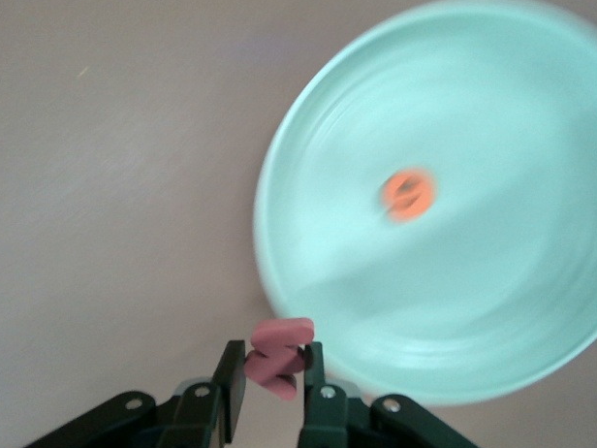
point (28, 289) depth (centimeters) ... 22.0
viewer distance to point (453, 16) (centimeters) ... 16.7
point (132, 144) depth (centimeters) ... 20.2
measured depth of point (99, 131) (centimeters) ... 20.1
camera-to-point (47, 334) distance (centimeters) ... 22.6
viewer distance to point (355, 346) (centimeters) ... 20.6
